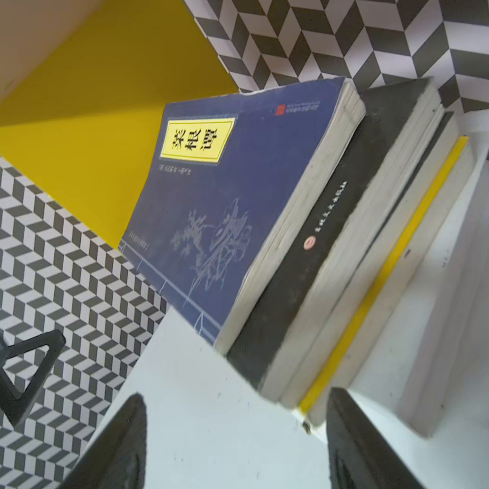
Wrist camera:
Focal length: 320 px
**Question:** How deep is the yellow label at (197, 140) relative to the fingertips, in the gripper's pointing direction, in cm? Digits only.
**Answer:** 19.2

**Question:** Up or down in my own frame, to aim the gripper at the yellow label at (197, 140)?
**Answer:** up

